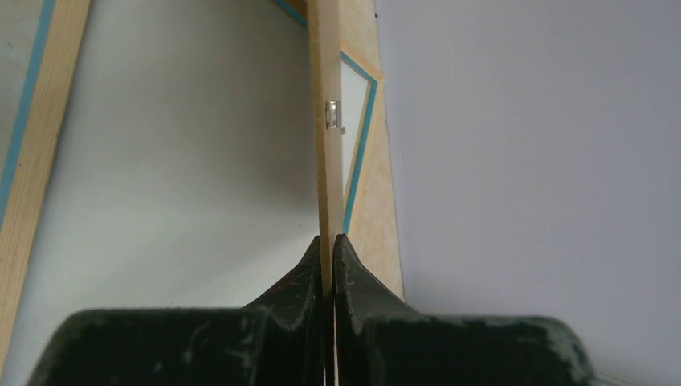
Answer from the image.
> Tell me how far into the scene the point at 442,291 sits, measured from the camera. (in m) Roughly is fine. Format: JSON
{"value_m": 0.64}
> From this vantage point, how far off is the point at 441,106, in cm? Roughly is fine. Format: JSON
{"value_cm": 48}
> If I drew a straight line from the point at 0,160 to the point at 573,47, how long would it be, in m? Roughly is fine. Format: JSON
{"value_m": 0.49}
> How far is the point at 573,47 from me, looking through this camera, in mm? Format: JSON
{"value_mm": 368}
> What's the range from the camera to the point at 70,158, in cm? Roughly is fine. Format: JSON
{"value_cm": 21}
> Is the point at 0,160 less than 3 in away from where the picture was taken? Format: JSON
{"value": false}
